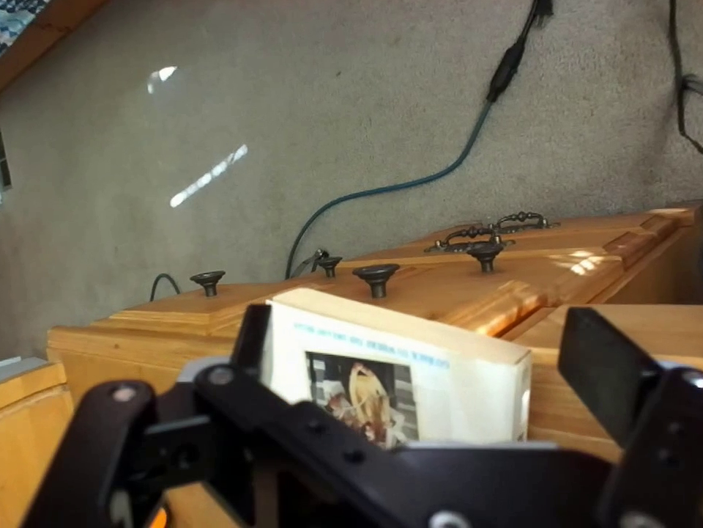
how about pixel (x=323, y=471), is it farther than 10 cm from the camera No.
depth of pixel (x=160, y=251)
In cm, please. 176.8 cm or so.
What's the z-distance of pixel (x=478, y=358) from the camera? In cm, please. I'd say 17.0 cm.
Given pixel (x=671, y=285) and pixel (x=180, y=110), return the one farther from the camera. Pixel (x=180, y=110) lies farther out.
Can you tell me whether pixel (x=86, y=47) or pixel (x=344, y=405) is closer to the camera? That's pixel (x=344, y=405).
